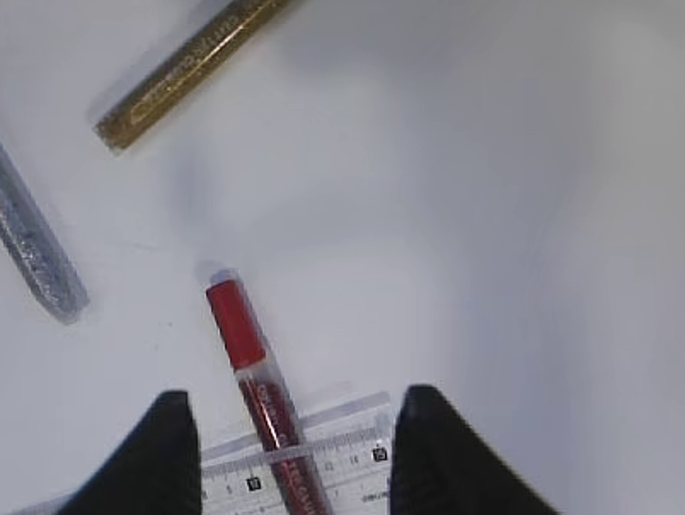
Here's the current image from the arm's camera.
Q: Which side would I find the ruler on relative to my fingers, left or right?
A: right
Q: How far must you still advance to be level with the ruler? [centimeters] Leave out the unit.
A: 16
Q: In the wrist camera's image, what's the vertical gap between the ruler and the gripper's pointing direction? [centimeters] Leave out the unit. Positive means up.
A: -13
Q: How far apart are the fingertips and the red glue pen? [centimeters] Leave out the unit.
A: 20
